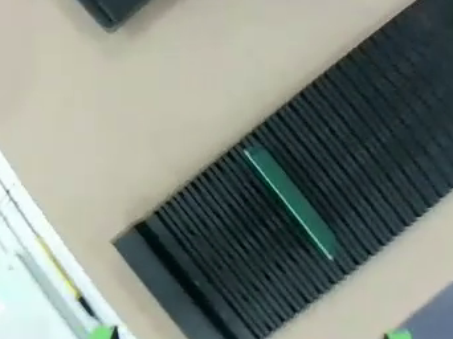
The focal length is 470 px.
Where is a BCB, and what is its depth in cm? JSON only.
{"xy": [290, 200], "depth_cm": 44.7}
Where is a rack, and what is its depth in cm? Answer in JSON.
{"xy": [350, 170], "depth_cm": 46.7}
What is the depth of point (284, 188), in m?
0.45
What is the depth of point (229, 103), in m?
0.49
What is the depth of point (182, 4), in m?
0.49
